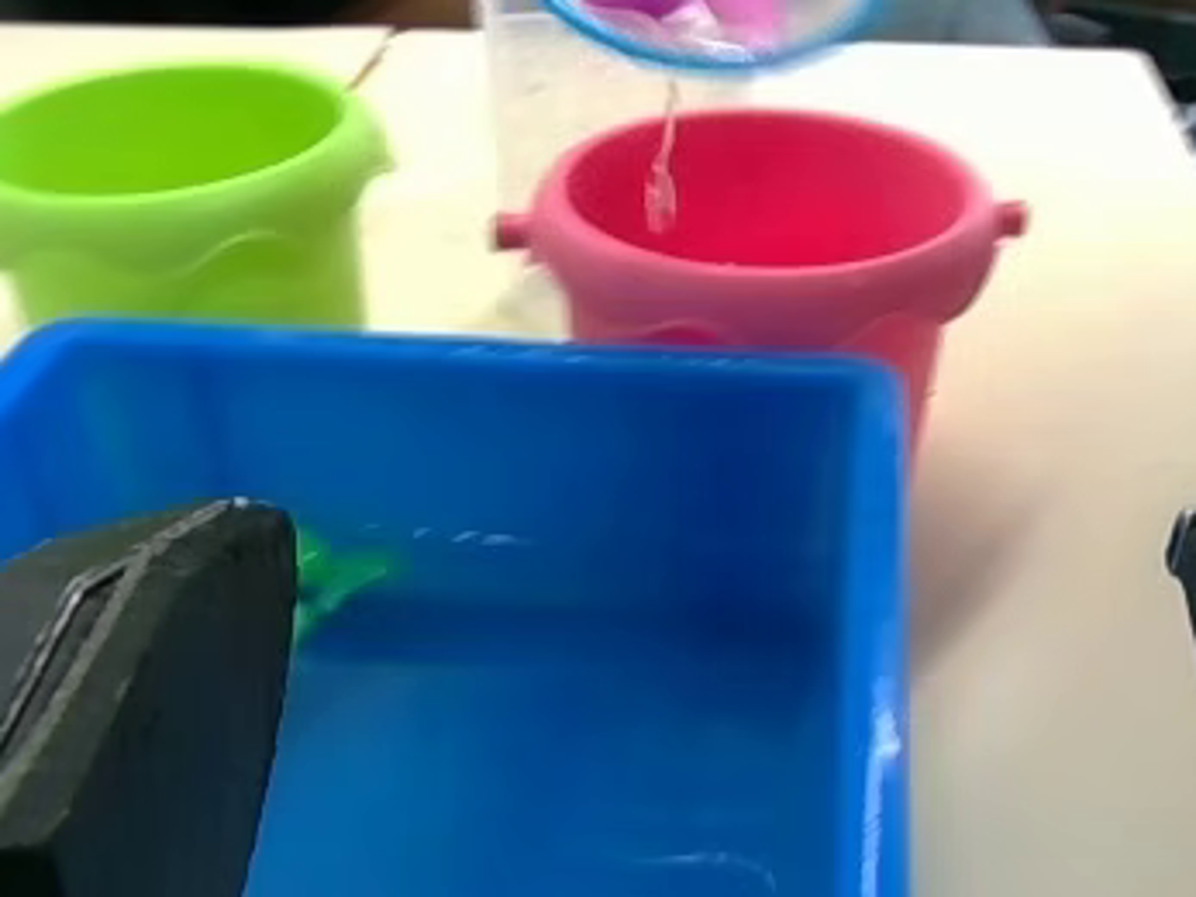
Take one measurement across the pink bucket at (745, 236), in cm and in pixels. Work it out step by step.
True size ≈ 10.7 cm
Edge pixels: (546, 178), (970, 302)
Size in the image = √((970 − 546)² + (302 − 178)²) = 442 px
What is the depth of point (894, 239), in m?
0.361
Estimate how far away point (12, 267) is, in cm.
33.9
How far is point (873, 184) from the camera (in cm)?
35.7
